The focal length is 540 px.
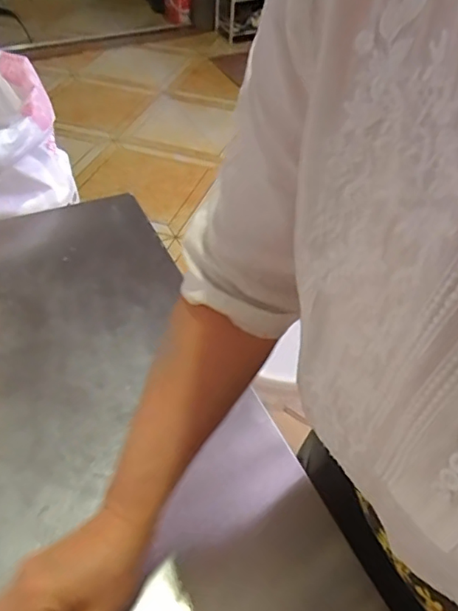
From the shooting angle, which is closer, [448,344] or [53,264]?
[448,344]

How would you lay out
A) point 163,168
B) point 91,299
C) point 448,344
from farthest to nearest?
point 163,168 > point 91,299 > point 448,344

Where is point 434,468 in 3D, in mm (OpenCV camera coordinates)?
(93, 74, 248)

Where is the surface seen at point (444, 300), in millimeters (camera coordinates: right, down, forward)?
(85, -2, 220)

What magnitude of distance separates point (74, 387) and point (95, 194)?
1657 mm

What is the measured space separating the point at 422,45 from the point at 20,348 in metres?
0.520

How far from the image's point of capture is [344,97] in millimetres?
246

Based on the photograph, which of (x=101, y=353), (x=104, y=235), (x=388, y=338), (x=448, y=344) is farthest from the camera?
(x=104, y=235)

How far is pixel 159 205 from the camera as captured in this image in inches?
82.72

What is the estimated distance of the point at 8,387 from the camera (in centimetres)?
56.2

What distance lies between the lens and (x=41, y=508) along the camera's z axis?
1.560ft

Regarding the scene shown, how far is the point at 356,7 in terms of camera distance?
0.227 metres

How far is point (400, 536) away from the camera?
0.923ft

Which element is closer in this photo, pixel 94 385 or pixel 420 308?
pixel 420 308

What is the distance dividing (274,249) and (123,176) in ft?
6.490

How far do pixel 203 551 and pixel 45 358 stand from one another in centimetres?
28.8

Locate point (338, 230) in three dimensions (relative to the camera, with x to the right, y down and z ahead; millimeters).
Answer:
(55, -38, 280)

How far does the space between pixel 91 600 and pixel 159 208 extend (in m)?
1.841

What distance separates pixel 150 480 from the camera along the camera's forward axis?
38.9 cm

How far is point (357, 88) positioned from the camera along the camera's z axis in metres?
0.240

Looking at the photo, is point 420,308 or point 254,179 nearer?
point 420,308

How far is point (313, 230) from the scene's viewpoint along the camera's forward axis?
0.291 m
